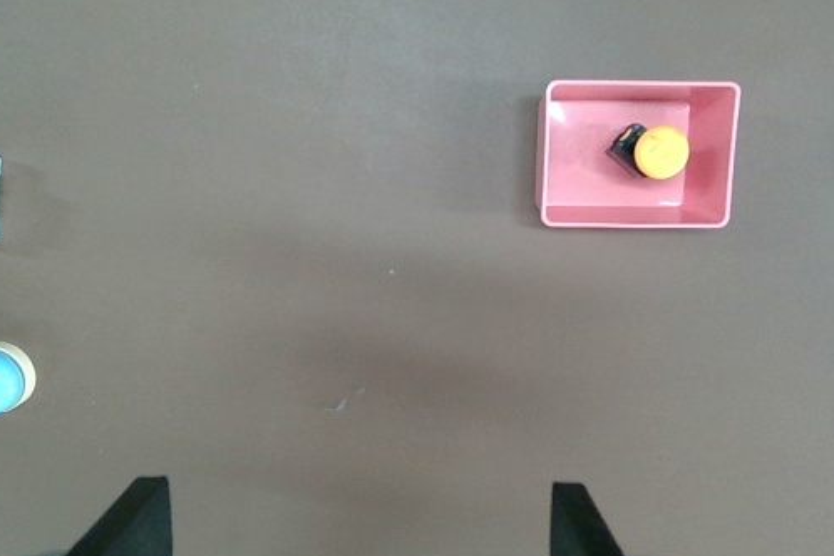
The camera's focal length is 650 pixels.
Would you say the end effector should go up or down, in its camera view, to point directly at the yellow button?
up
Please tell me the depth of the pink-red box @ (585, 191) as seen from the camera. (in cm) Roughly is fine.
55
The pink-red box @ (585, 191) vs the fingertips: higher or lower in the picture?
higher
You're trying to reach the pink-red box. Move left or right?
right
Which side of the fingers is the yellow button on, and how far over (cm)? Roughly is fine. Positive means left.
-20
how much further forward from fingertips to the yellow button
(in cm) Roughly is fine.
32
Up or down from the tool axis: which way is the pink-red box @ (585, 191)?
up
